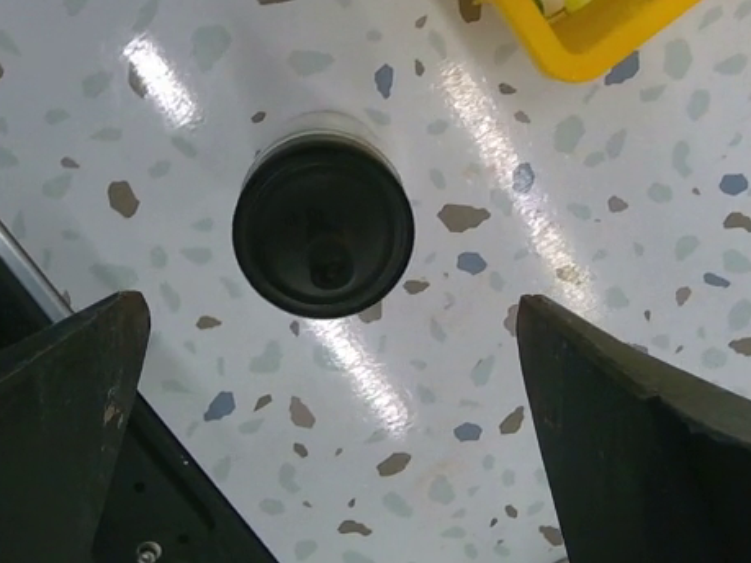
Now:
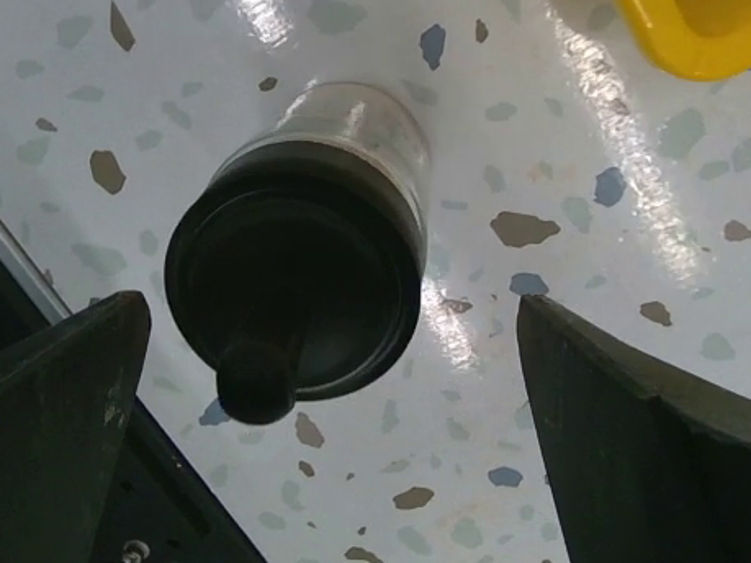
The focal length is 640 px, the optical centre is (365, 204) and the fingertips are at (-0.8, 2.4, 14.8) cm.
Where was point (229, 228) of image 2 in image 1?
[282, 189]
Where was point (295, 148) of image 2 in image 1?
[318, 136]
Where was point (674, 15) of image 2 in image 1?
[554, 41]
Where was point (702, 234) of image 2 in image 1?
[593, 209]
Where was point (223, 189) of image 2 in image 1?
[271, 164]
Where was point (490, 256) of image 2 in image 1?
[439, 241]
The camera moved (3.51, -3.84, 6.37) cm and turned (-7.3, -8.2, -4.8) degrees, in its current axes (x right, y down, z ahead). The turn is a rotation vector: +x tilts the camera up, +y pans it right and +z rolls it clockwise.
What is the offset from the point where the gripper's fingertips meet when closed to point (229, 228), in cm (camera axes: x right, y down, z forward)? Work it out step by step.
Match in image 1: (282, 189)
Lens distortion: small
With the camera's turn undone = (282, 189) rotated by (7.3, 8.2, 4.8) degrees = (379, 104)
Parallax in x = 379 - 229 = 150 px
Pixels from centre = 379 - 365 = 14 px
Depth = (focal length * move right - pixels from centre * move ahead) / parallax = (640 * 3.51 - 14 * 6.37) / 150 = (2246.4 - 89.18) / 150 = 2157.22 / 150 = 14.4 cm
Right of the camera = (x - centre x) * depth / focal length = (229 - 365) * 14.4 / 640 = -3.1 cm
Down from the camera = (y - centre y) * depth / focal length = (228 - 204) * 14.4 / 640 = 0.5 cm
Offset = (right, down, depth) - fingertips = (-3.1, 0.5, 14.4) - (-0.8, 2.4, 14.8) = (-2.3, -1.9, -0.4) cm
Would the fingertips close on that exact spot? maybe
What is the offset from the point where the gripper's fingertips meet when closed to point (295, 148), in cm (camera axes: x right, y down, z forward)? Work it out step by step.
Match in image 1: (318, 136)
Lens distortion: small
With the camera's turn undone = (318, 136) rotated by (7.3, 8.2, 4.8) degrees = (419, 52)
Parallax in x = 419 - 295 = 124 px
Pixels from centre = 419 - 365 = 54 px
Depth = (focal length * move right - pixels from centre * move ahead) / parallax = (640 * 3.51 - 54 * 6.37) / 124 = (2246.4 - 343.98) / 124 = 1902.42 / 124 = 15.3 cm
Right of the camera = (x - centre x) * depth / focal length = (295 - 365) * 15.3 / 640 = -1.7 cm
Down from the camera = (y - centre y) * depth / focal length = (148 - 204) * 15.3 / 640 = -1.3 cm
Offset = (right, down, depth) - fingertips = (-1.7, -1.3, 15.3) - (-0.8, 2.4, 14.8) = (-0.9, -3.7, 0.5) cm
Would the fingertips close on that exact spot? no
